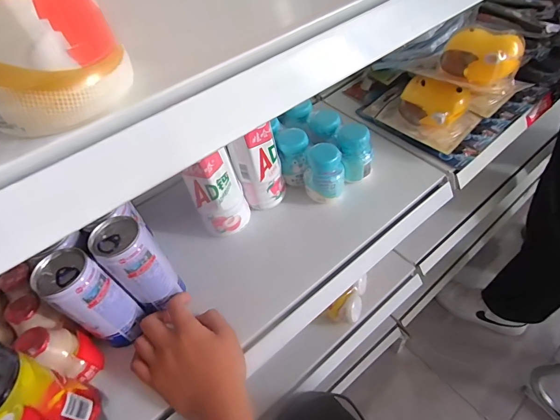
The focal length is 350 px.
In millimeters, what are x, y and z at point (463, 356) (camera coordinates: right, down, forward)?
(542, 434, 996)

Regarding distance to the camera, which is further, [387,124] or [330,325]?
[330,325]

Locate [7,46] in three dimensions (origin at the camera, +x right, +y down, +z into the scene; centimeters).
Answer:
(-9.7, -5.8, 13.3)

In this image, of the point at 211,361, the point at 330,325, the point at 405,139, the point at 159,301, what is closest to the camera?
the point at 211,361

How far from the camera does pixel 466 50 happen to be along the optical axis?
0.45 m

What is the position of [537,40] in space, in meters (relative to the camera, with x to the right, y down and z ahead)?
(0.422, -0.277, 0.543)

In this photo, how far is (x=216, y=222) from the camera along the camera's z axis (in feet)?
1.52

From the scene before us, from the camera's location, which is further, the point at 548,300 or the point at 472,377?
the point at 472,377

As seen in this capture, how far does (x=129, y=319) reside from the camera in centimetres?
39.9

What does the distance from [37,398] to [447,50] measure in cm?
58.8

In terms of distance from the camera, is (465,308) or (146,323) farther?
(465,308)

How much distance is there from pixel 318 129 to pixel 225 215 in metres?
0.18

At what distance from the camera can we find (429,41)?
0.53m

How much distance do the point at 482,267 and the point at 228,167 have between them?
44.46 inches

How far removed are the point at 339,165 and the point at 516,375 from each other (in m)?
0.92

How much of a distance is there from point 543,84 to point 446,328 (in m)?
0.73

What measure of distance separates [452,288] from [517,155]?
0.46 metres

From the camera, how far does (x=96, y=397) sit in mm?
350

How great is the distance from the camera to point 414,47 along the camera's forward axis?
53.5 centimetres

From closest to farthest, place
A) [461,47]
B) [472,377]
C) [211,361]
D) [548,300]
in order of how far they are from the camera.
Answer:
[211,361] < [461,47] < [548,300] < [472,377]

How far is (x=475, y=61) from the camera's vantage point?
1.463 ft

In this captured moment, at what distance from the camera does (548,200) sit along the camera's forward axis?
2.239 ft

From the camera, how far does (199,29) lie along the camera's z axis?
1.791 feet
